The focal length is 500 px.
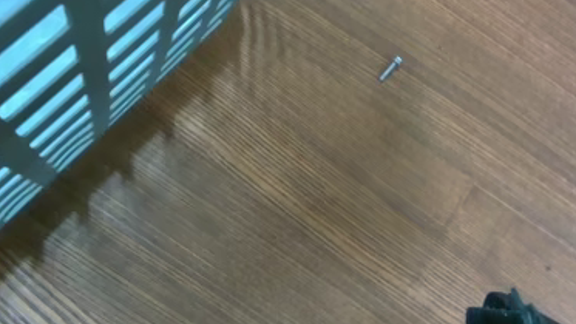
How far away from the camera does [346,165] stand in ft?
1.14

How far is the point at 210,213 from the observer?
31.6 cm

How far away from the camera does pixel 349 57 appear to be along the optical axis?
36.5cm

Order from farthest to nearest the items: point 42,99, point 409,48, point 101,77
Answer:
point 409,48 → point 101,77 → point 42,99

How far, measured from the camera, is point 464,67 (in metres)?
0.39

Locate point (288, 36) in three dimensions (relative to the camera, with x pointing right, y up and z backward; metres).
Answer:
(-0.001, 0.089, -0.355)

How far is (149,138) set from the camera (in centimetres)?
31.4

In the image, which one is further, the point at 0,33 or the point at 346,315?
the point at 346,315

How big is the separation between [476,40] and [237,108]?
0.20m

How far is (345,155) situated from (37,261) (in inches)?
8.18

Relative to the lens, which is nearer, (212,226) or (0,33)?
(0,33)

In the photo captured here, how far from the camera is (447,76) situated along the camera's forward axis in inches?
15.11

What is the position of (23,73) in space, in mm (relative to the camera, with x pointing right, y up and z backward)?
(-62, 21, -110)

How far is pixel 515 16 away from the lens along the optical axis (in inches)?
16.19

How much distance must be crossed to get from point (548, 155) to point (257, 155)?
8.73 inches

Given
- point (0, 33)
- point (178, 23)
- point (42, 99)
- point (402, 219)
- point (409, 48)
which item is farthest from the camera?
point (409, 48)

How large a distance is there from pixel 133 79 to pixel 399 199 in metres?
0.21

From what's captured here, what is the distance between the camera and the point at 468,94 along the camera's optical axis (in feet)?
1.27

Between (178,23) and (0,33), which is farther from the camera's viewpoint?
(178,23)

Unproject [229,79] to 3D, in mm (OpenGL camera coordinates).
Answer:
(-40, 56, -337)

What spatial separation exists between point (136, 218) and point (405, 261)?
0.587ft

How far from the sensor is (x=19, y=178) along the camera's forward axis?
183 mm
